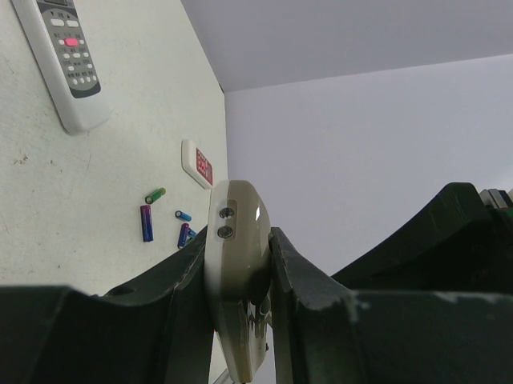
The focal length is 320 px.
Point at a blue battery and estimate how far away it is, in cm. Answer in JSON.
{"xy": [145, 208], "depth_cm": 36.7}
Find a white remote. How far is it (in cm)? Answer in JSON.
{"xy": [50, 22], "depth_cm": 22.9}
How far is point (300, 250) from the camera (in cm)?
80.5
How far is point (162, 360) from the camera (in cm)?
6.2
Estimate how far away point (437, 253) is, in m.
0.141
